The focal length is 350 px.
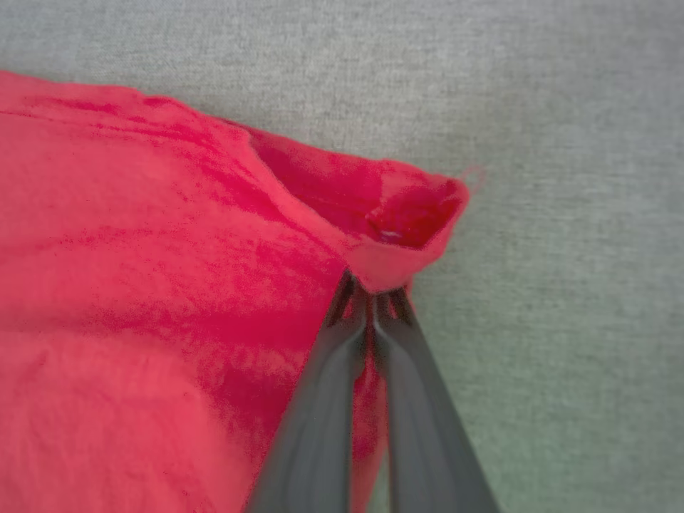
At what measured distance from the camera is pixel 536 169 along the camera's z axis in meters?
0.12

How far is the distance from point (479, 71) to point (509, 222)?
0.06 meters

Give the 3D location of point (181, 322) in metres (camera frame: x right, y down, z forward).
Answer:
(-0.060, 0.024, 0.132)

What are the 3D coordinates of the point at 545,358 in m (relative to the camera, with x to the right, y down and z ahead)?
(0.070, 0.035, 0.114)

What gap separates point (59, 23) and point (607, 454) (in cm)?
28.7

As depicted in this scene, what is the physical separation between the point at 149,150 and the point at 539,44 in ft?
0.50

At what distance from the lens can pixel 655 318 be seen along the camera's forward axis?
0.11 metres

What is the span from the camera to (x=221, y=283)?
0.434 feet

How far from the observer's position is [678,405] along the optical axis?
10.8 cm

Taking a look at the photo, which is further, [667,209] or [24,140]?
[24,140]

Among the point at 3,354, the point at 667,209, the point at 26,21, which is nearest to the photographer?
the point at 667,209

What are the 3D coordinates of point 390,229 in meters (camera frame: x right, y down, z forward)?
(0.016, -0.009, 0.117)

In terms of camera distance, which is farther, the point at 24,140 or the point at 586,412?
the point at 24,140

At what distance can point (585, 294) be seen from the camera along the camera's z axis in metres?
0.11

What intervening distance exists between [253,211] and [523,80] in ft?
0.36

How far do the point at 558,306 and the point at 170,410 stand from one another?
14.1 cm

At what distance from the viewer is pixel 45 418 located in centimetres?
13.0

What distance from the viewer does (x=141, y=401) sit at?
128 millimetres

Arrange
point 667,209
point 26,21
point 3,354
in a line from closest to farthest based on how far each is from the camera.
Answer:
1. point 667,209
2. point 3,354
3. point 26,21

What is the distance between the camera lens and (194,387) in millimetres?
126

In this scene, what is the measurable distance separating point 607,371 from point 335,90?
139 mm

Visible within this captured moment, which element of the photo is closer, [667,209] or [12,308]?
[667,209]

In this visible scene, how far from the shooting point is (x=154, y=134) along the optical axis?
138mm
